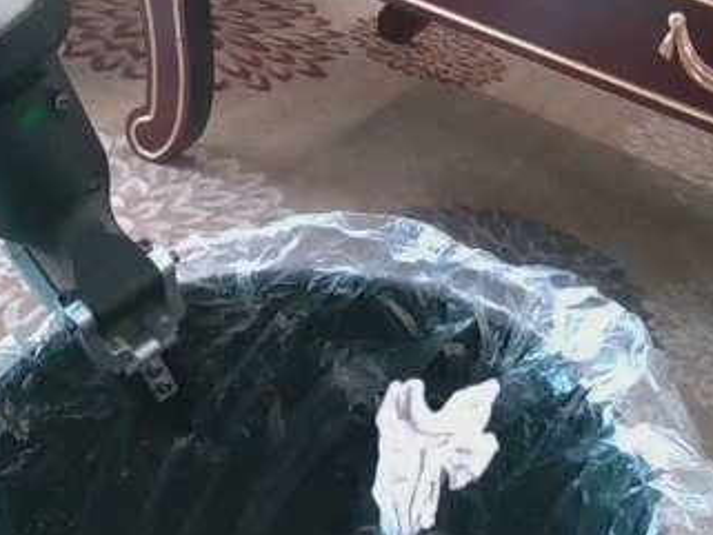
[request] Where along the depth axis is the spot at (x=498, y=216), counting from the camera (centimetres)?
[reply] about 123.8 centimetres
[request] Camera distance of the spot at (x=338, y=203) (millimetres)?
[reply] about 1171 millimetres
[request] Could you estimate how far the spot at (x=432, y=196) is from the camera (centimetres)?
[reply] about 124.2 centimetres
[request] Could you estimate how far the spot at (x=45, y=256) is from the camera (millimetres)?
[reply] about 329 millimetres
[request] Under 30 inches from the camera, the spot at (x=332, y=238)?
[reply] yep
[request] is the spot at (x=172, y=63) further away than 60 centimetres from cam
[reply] yep
